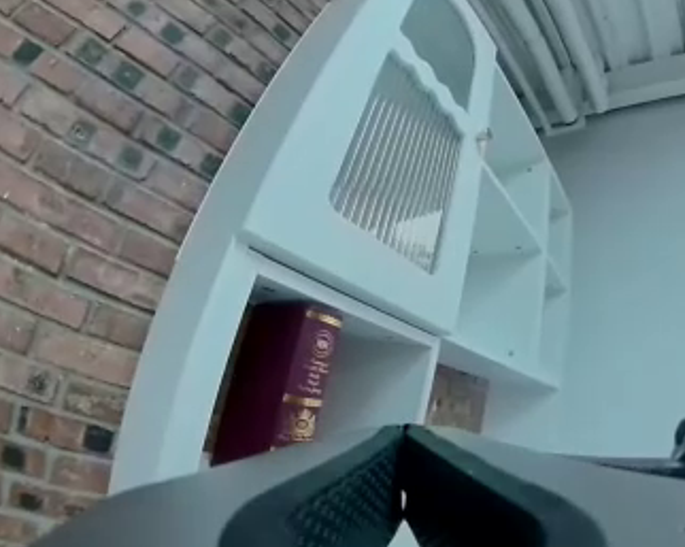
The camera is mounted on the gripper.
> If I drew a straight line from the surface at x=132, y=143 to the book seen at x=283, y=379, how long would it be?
43.8 cm
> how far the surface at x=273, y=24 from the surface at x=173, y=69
25.6 cm
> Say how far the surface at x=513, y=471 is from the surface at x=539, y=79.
171.3 cm
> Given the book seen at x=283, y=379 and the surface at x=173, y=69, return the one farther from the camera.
The surface at x=173, y=69
